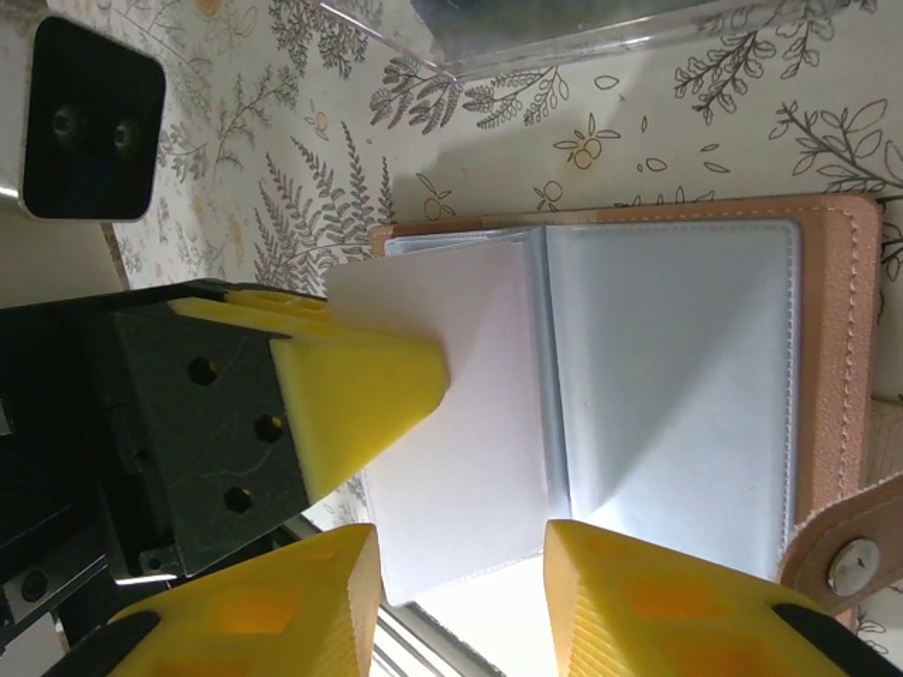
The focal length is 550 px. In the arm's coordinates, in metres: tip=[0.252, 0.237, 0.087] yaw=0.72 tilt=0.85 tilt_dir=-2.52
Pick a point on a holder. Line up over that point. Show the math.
Holder: at (835, 282)
Spot straight below the gripper: (664, 415)
Gap right in the image ≈ 0.028 m
Gap up in the image ≈ 0.038 m
Image right, in the arm's axes = (cos(yaw), sin(yaw)) = (cos(0.72), sin(0.72)) = (0.752, 0.659)
Image up, in the arm's axes = (-sin(yaw), cos(yaw)) = (-0.659, 0.752)
Move = gap right × image right + gap up × image up = 0.028 × (0.752, 0.659) + 0.038 × (-0.659, 0.752) = (-0.004, 0.047) m
Goal = tip + move = (0.252, 0.237) + (-0.004, 0.047) = (0.248, 0.284) m
Length of the move = √((-0.004)² + 0.047²) = 0.047 m
Lined up before the move (within 0.02 m)? 0.047 ≥ 0.02, so no
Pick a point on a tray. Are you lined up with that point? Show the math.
Tray: at (565, 34)
Spot straight below the gripper: (664, 415)
Gap right in the image ≈ -0.041 m
Gap up in the image ≈ 0.088 m
Image right, in the arm's axes = (cos(yaw), sin(yaw)) = (cos(0.72), sin(0.72)) = (0.752, 0.659)
Image up, in the arm's axes = (-sin(yaw), cos(yaw)) = (-0.659, 0.752)
Move = gap right × image right + gap up × image up = -0.041 × (0.752, 0.659) + 0.088 × (-0.659, 0.752) = (-0.089, 0.039) m
Goal = tip + move = (0.252, 0.237) + (-0.089, 0.039) = (0.163, 0.276) m
Length of the move = √((-0.089)² + 0.039²) = 0.097 m
Lined up (within 0.02 m)? 0.097 ≥ 0.02, so no
